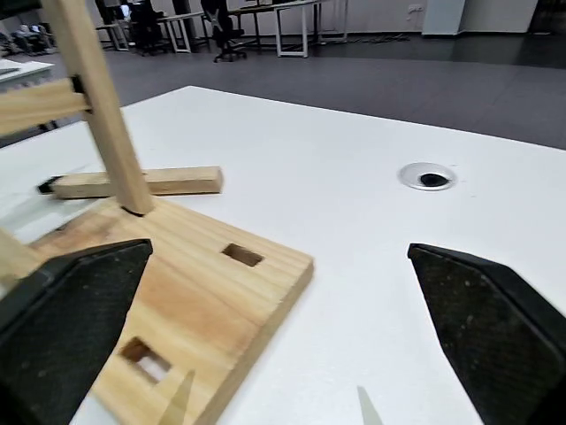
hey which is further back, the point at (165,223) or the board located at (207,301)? the point at (165,223)
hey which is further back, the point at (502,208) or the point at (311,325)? the point at (502,208)
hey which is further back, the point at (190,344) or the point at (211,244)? the point at (211,244)
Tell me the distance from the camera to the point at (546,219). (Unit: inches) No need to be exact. 9 inches
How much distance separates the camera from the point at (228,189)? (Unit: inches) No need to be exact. 13 inches
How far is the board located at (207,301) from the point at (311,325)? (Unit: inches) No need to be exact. 3 inches
